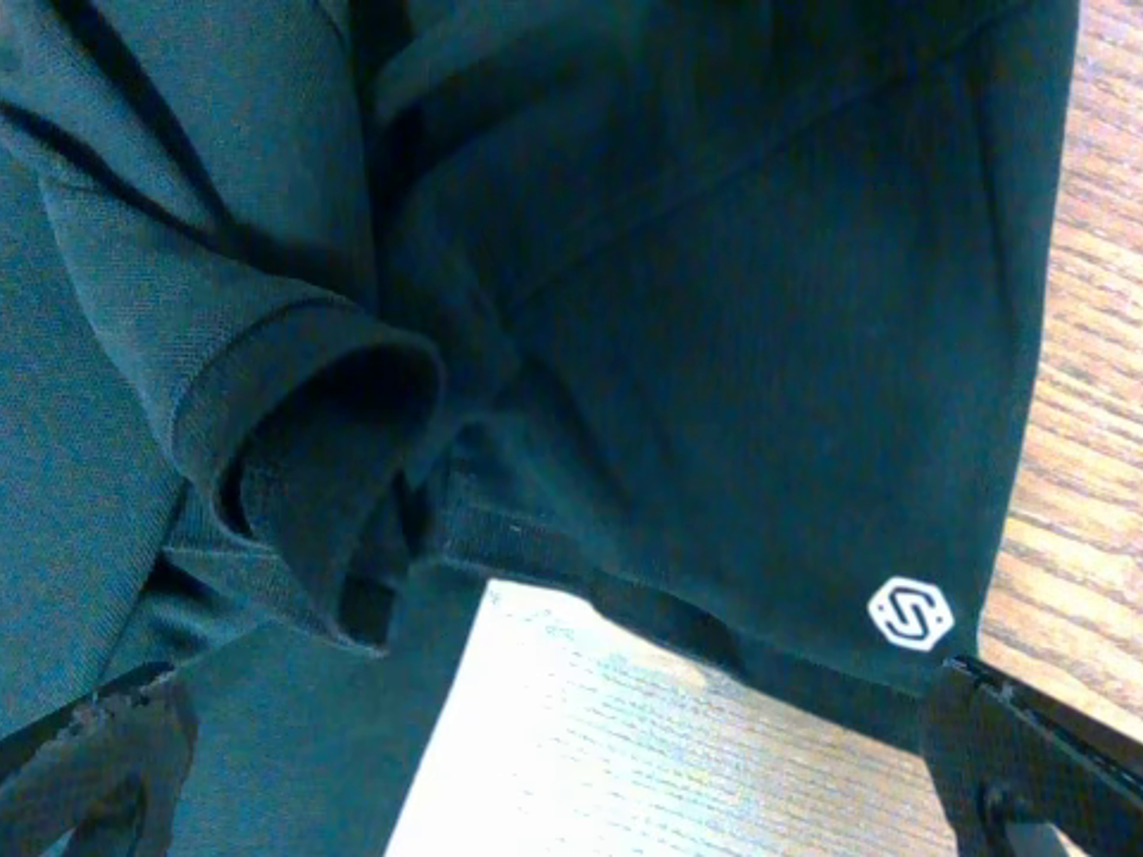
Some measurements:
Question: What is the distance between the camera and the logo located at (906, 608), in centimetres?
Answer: 18.9

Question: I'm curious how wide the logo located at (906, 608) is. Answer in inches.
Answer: 0.7

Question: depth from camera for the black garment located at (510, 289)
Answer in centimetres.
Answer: 17.6

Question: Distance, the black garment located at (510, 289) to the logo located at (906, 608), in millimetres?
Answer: 123

